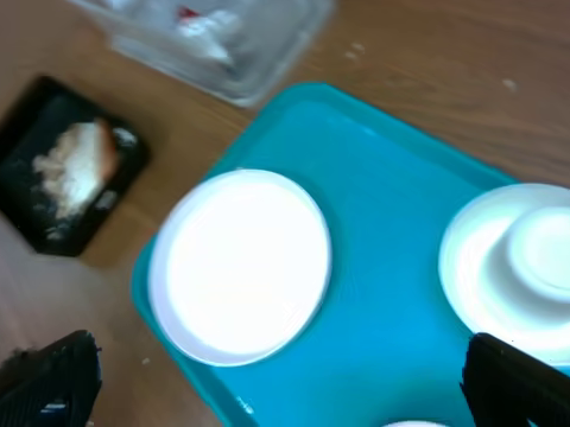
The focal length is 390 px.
Input: Can you estimate how wide the large white plate near (242, 261) actually is? In centimetres, please.
Output: 18.6 centimetres
Input: What's the depth to the small cup near (563, 248)? In centimetres, please.
Output: 21.2 centimetres
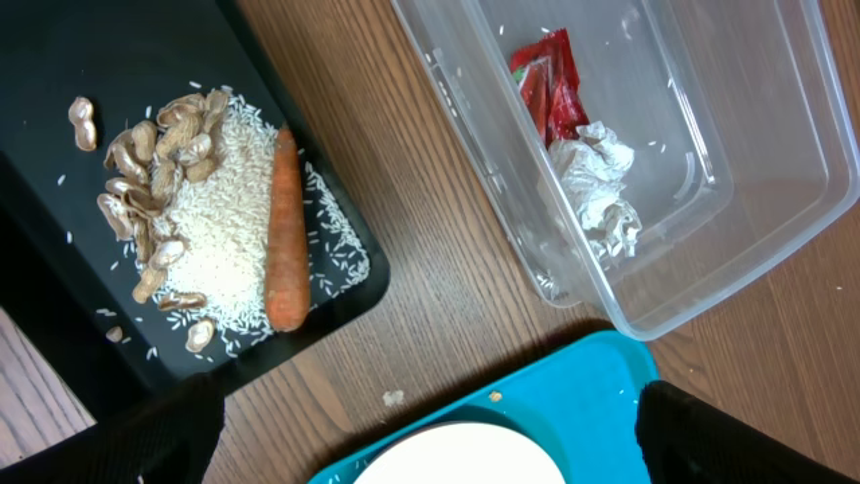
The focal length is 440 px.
Input: What's the depth to the carrot near (282, 229)? In centimetres, please.
Output: 26.8 centimetres
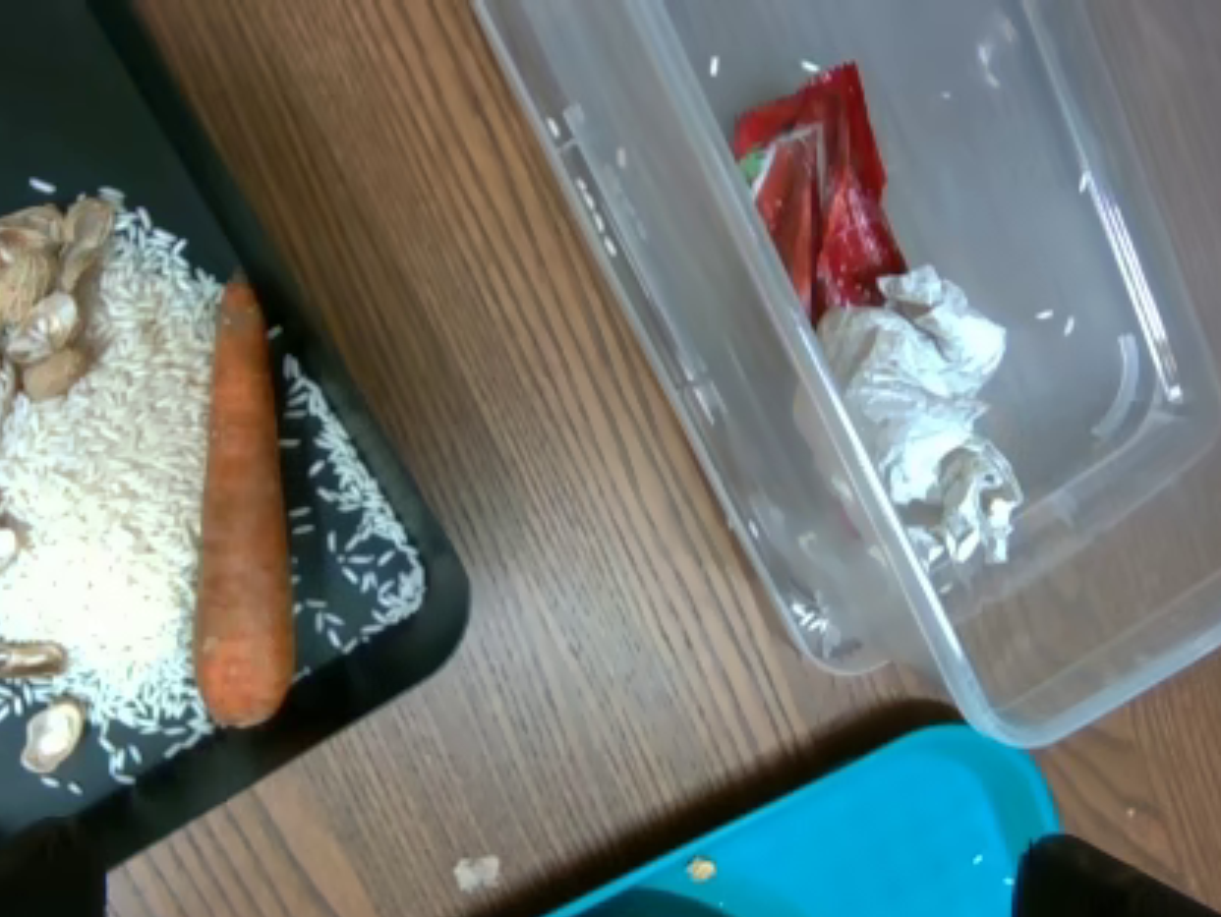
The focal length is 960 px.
Input: What's the depth to the red wrapper near (824, 193)? In centimetres, please.
Output: 29.0 centimetres
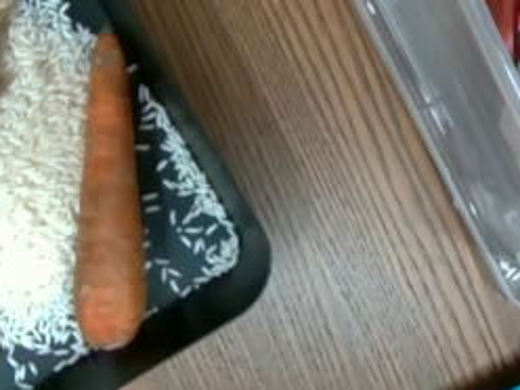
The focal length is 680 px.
Input: What's the depth to the carrot near (105, 189)? In centimetres, please.
Output: 26.8 centimetres
